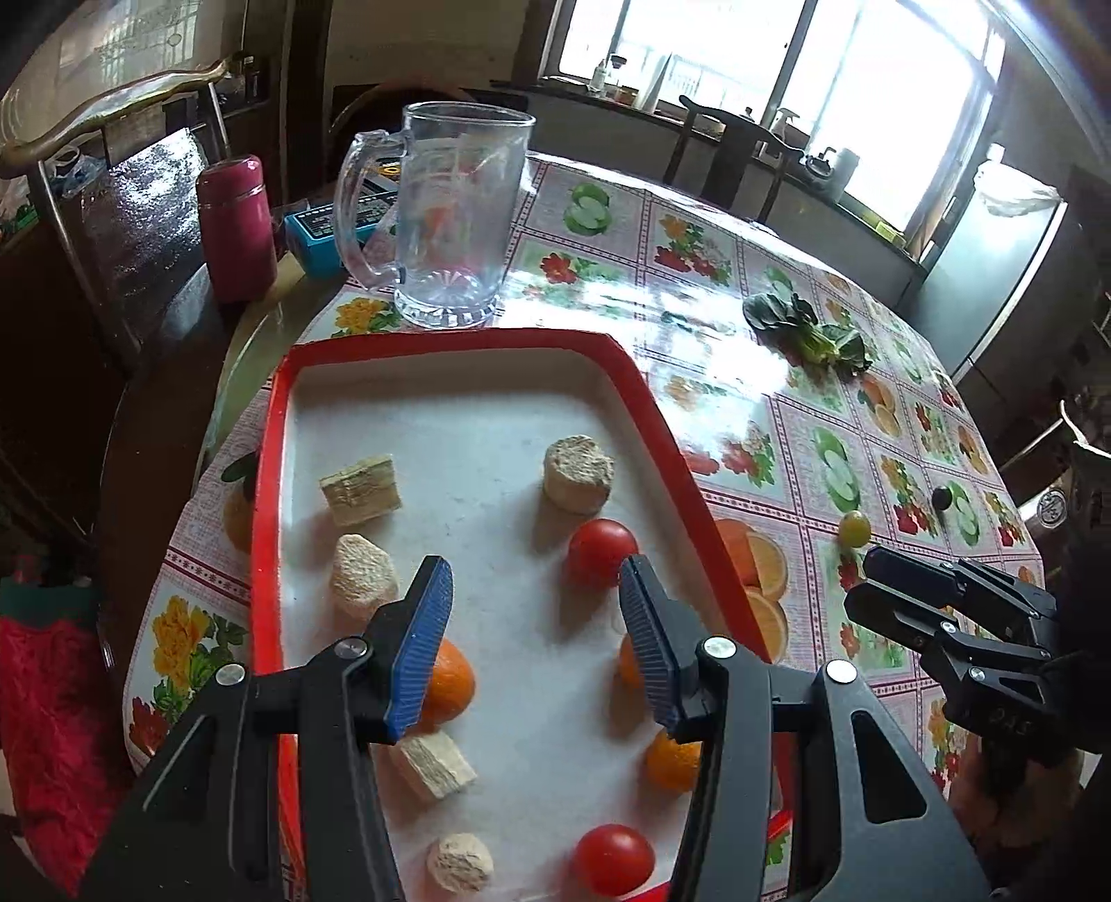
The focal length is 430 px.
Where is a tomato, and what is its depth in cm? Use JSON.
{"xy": [599, 546], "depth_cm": 18.1}
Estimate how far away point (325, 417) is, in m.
0.22
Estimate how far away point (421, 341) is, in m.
0.24
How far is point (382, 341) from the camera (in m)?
0.23
